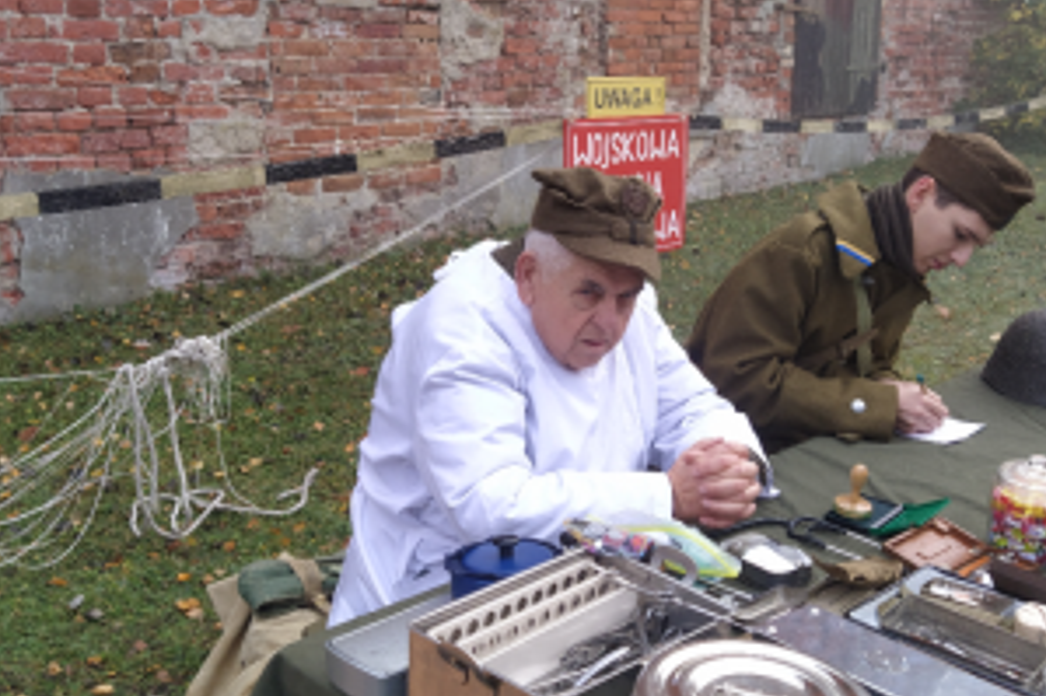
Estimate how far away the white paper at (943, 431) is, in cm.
304.9
